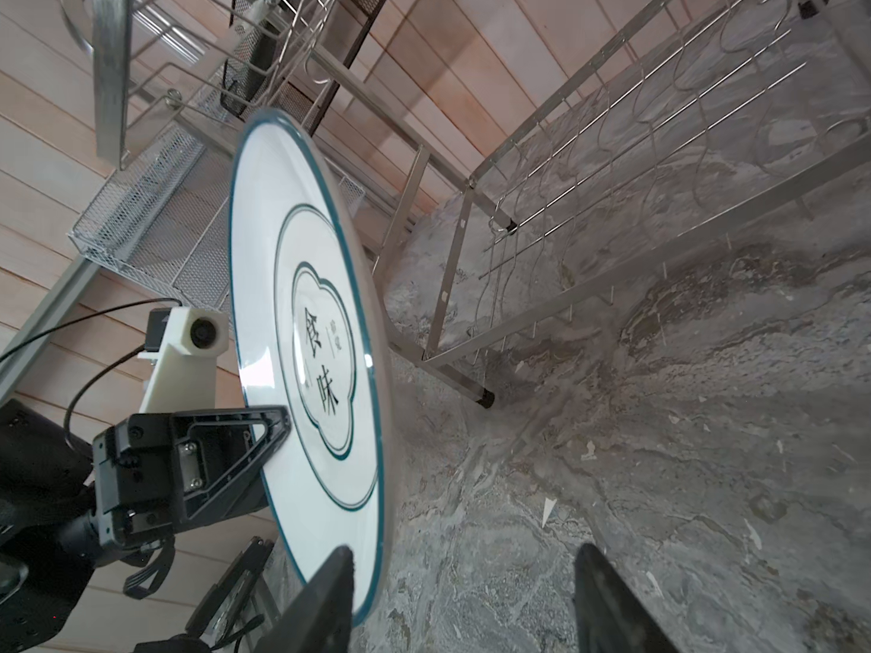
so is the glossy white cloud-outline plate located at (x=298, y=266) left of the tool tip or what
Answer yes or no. Yes
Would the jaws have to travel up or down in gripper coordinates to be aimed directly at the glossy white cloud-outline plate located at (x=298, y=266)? Up
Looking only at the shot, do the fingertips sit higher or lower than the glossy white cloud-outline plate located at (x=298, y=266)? Lower
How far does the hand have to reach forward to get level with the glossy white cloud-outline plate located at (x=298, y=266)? 135 millimeters
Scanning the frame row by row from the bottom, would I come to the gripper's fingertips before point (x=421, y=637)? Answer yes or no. No
